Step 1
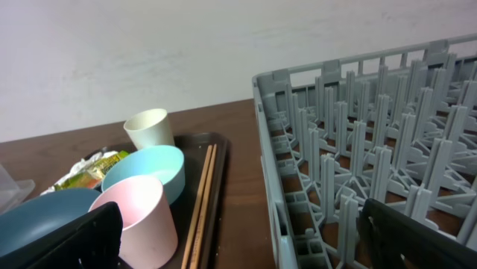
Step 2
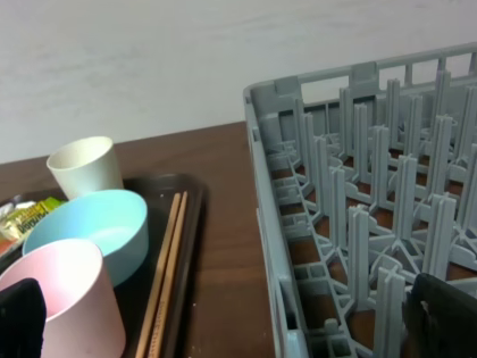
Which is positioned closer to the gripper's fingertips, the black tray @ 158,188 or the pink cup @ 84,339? pink cup
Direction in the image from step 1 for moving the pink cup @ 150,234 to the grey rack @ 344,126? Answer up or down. up
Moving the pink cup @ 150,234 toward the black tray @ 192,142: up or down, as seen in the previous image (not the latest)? up
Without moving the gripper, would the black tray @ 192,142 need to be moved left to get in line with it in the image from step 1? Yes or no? no
